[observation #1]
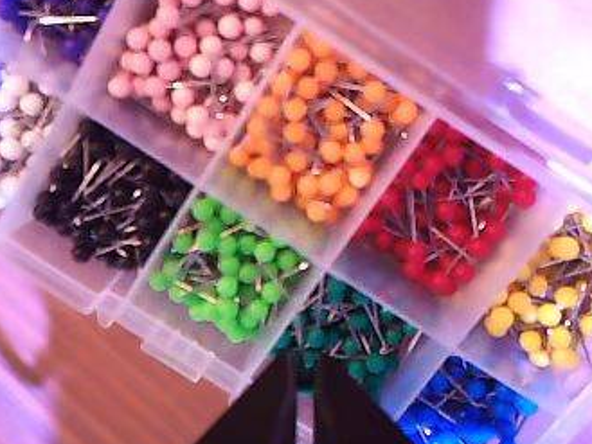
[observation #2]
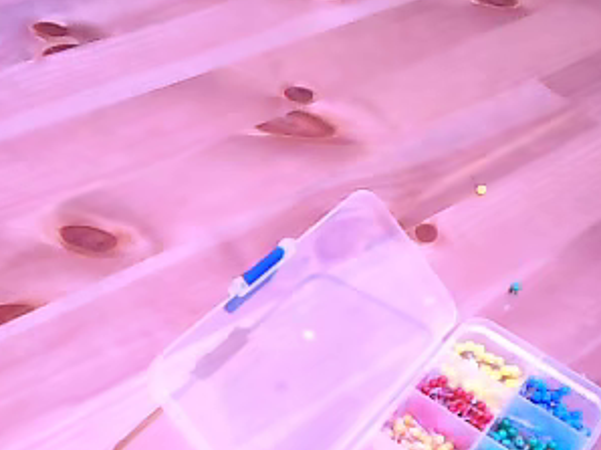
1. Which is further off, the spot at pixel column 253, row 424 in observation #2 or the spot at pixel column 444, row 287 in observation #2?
the spot at pixel column 444, row 287 in observation #2
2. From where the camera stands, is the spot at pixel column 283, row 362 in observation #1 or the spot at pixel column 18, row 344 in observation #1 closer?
the spot at pixel column 283, row 362 in observation #1
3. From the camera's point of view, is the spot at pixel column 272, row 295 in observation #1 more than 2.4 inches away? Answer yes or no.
yes
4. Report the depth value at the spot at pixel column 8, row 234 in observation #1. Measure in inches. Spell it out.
six inches
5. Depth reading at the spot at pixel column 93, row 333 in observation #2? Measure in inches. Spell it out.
fourteen inches
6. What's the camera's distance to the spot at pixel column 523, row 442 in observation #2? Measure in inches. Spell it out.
thirteen inches
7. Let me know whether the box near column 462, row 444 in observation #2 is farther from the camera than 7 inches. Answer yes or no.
yes
